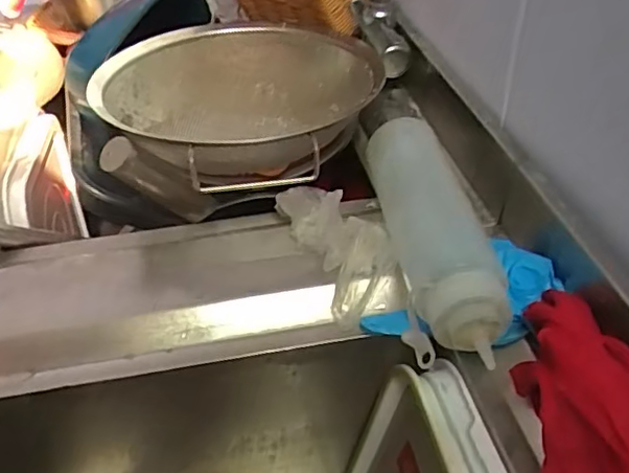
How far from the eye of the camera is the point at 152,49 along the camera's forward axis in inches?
26.72

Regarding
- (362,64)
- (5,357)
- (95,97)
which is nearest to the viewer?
(5,357)

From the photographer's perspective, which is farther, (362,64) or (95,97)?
(362,64)

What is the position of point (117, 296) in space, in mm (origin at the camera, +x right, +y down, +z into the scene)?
(-158, 48, 498)

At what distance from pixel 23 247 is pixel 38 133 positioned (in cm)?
24.9

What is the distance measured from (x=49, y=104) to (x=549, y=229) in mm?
609

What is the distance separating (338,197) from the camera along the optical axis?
0.54m

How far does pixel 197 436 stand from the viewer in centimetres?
52.7

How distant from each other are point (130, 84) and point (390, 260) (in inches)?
13.42

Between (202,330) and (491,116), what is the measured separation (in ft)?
1.08

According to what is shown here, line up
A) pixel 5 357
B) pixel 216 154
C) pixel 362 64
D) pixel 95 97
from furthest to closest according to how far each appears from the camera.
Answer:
pixel 362 64 → pixel 95 97 → pixel 216 154 → pixel 5 357

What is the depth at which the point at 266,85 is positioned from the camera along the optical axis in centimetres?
69.9

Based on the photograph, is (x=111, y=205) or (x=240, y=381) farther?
(x=111, y=205)

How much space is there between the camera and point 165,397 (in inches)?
18.87

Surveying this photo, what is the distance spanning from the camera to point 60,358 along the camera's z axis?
0.46 m

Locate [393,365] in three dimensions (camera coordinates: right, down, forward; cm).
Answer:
(6.2, 10.1, 48.4)

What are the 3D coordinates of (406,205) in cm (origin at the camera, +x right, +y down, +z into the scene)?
(7.6, -2.5, 50.7)

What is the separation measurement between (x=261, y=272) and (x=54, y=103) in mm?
428

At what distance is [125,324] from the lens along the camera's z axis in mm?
467

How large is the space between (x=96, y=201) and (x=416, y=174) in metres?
0.33

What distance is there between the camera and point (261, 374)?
19.07 inches

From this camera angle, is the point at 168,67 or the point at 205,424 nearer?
the point at 205,424

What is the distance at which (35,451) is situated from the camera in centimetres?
47.1
